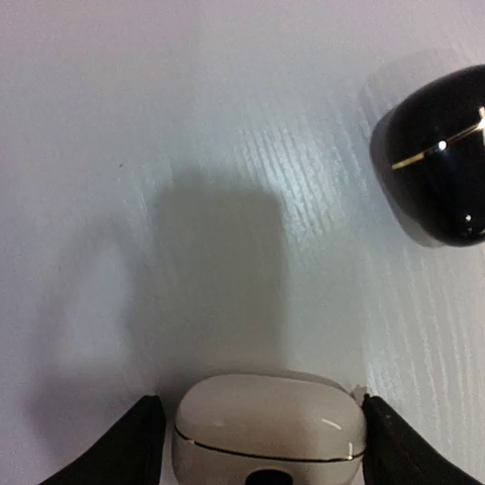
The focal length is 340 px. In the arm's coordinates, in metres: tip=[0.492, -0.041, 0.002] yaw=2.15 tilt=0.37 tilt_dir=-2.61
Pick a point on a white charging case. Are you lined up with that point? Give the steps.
White charging case: at (248, 429)
Going straight down, the gripper lands at: (261, 416)
Offset right in the picture ≈ -0.004 m
Offset up in the picture ≈ 0.007 m, ignoring height (the point only appears below the landing spot because of the viewpoint)
Picture right, in the arm's axes = (cos(yaw), sin(yaw)) = (cos(2.15), sin(2.15)) = (-0.547, 0.837)
Picture up, in the arm's axes = (-sin(yaw), cos(yaw)) = (-0.837, -0.547)
Move = offset right × picture right + offset up × picture up = -0.004 × (-0.547, 0.837) + 0.007 × (-0.837, -0.547) = (-0.004, -0.007) m
Goal = tip + move = (0.492, -0.041) + (-0.004, -0.007) = (0.488, -0.048) m
Distance to move = √((-0.004)² + (-0.007)²) = 0.008 m
Lined up (within 0.02 m)? 0.008 < 0.02, so yes
